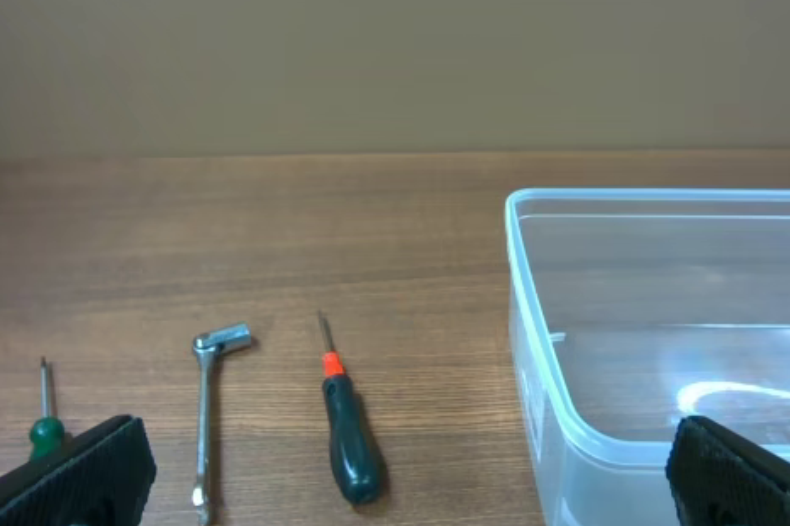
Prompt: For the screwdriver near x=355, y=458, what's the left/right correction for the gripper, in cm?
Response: 2.9 to the left

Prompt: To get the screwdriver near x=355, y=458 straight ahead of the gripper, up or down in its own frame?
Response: down

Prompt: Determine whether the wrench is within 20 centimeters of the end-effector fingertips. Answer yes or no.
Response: No.

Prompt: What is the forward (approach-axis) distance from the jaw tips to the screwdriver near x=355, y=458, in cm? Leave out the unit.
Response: 12.3

